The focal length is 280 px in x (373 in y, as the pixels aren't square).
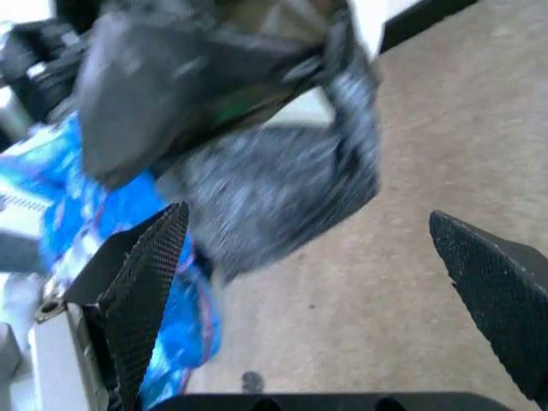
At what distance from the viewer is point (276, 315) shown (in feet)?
1.963

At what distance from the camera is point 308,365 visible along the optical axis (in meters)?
0.524

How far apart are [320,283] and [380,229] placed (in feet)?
0.461

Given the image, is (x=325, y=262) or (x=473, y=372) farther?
(x=325, y=262)

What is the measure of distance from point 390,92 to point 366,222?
0.210 metres

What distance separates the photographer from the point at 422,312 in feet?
1.396

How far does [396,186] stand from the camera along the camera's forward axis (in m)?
0.499

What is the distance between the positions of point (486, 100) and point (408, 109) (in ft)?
0.395

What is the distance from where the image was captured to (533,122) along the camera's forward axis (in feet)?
1.289

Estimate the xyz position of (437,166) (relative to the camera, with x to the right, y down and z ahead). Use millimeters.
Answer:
(282, -54, 463)

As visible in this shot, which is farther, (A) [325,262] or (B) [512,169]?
(A) [325,262]

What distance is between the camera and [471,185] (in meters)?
0.424

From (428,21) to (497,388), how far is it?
1.544 feet

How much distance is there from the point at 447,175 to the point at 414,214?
0.224 ft

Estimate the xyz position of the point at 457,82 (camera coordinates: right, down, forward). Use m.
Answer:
(0.325, -0.165, 0.473)

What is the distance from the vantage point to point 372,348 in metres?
0.460

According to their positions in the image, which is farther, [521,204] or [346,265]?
[346,265]

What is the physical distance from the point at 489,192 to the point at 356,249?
0.704ft

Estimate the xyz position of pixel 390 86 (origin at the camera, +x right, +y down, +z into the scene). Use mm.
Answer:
(245, -187, 558)

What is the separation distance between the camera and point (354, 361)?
47.1 cm

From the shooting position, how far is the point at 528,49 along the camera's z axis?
41.6 centimetres
